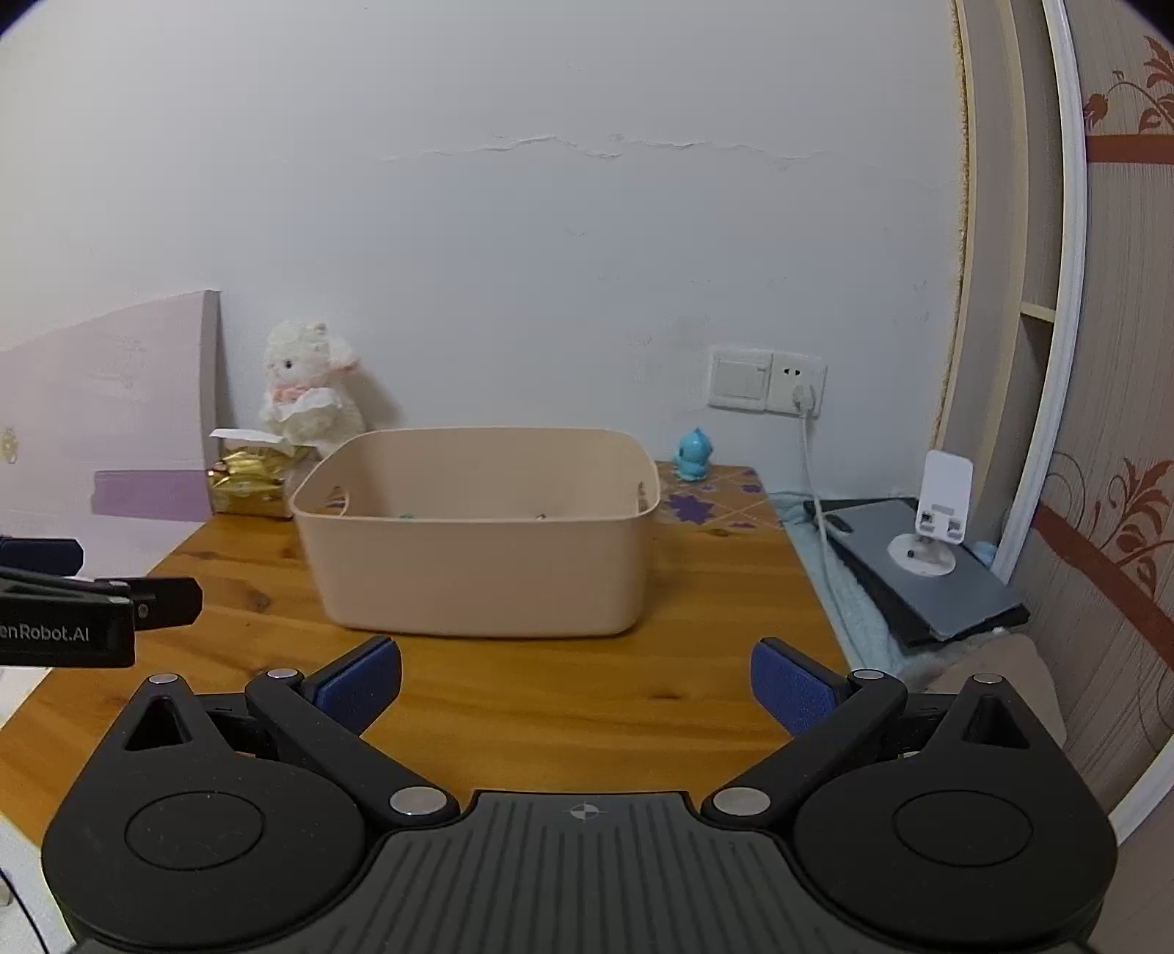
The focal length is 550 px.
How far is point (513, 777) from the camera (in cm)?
32.2
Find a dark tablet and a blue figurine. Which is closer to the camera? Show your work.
Dark tablet: at (948, 601), depth ≈ 56.0 cm
Blue figurine: at (694, 456), depth ≈ 73.3 cm
Comparison: 56.0 < 73.3
Closer to the camera: dark tablet
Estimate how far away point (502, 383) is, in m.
0.780
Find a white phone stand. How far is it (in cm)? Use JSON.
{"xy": [943, 500], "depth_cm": 57.5}
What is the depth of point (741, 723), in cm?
36.8
